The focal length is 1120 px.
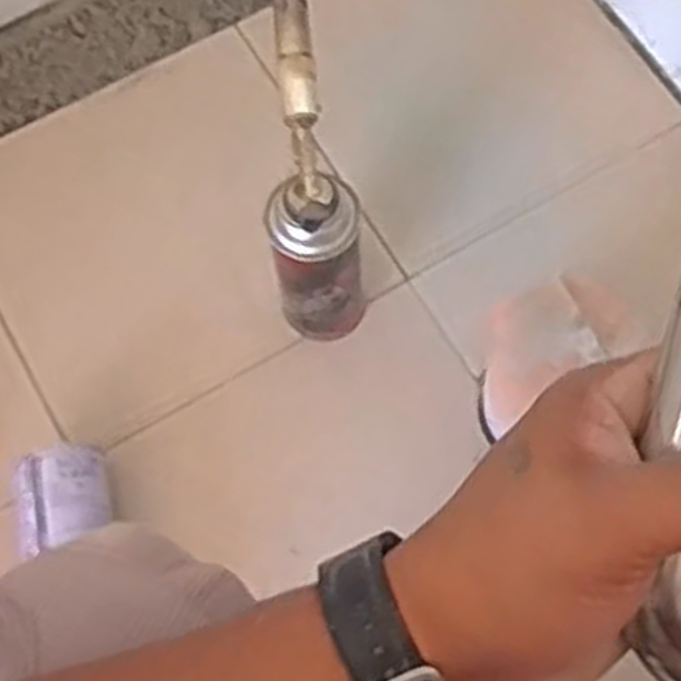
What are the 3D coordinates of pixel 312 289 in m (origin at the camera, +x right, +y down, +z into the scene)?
(-0.020, -0.038, 0.829)

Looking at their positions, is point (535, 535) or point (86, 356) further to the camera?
point (86, 356)

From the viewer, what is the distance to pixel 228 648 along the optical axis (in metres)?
0.32

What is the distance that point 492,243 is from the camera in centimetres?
93.4

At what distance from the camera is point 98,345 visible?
927 mm

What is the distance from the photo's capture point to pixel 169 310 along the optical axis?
93.2cm

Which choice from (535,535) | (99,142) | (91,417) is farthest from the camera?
(99,142)

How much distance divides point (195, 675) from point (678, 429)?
152 mm

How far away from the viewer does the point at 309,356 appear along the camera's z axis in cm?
92.3

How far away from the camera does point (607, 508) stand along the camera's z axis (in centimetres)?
29.3

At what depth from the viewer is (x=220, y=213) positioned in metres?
0.95

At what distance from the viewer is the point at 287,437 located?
90.5 cm

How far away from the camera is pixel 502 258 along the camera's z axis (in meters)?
0.93

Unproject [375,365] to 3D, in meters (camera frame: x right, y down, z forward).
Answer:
(0.028, 0.020, 0.915)

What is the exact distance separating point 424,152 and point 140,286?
0.864ft

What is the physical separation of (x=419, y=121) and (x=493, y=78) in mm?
77

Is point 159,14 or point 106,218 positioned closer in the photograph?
point 106,218

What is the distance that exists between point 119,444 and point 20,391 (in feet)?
0.31

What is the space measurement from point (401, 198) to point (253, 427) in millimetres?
228

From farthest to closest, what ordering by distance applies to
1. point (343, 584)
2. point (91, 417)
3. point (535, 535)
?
point (91, 417) → point (343, 584) → point (535, 535)

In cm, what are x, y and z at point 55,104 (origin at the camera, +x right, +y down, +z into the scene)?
(-26.2, -21.7, 104.5)

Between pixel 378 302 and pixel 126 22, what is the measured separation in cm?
38.4
